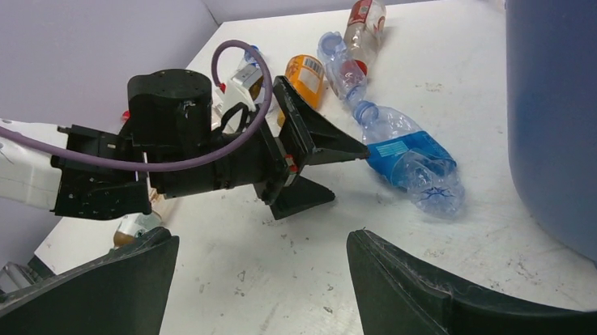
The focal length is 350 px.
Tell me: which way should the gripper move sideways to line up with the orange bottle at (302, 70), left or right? Right
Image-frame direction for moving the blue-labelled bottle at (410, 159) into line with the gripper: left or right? Left
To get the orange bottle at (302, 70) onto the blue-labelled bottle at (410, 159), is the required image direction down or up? Down
